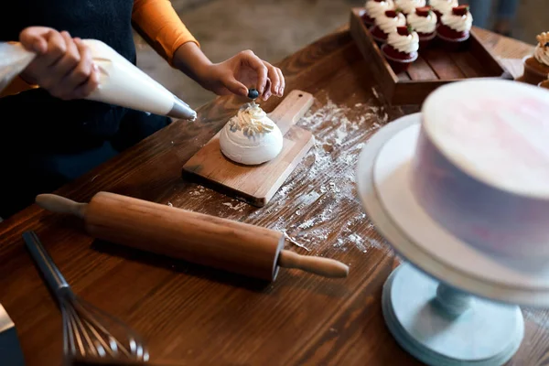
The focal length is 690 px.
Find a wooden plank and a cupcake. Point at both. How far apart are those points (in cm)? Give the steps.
Wooden plank: at (256, 175), depth ≈ 98.9 cm
Cupcake: at (401, 48), depth ≈ 118.6 cm
Gap in the image plane ≈ 32.9 cm
Depth gap = 118.6 - 98.9 = 19.7 cm
Total distance = sqrt(gap in the image plane^2 + depth gap^2) = sqrt(32.9^2 + 19.7^2) = 38.3 cm
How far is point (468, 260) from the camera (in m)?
0.701
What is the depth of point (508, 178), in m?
0.675
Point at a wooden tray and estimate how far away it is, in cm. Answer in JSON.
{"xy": [425, 66], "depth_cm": 123.9}
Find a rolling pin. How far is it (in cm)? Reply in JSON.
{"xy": [189, 236], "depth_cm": 85.4}
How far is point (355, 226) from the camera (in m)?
0.931
